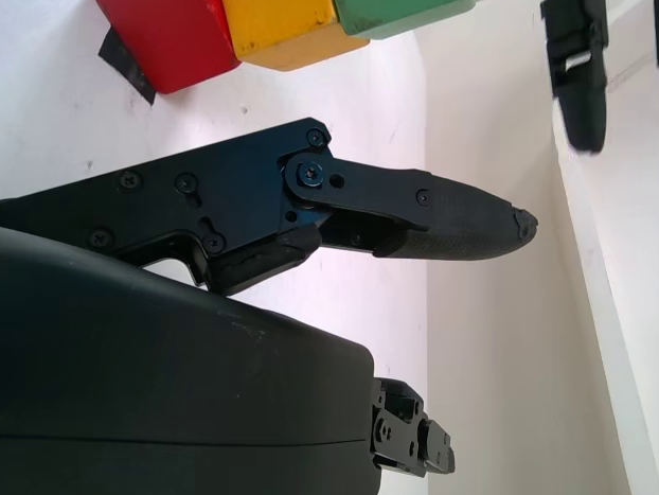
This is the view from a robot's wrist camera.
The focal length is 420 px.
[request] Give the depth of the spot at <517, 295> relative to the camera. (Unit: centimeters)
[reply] 66.9
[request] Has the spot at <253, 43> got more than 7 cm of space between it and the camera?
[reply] yes
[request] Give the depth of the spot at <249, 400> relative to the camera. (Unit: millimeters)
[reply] 69
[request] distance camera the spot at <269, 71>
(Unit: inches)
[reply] 11.6
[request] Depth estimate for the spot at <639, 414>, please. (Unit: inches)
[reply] 18.8
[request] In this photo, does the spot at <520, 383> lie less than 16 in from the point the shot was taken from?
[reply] no
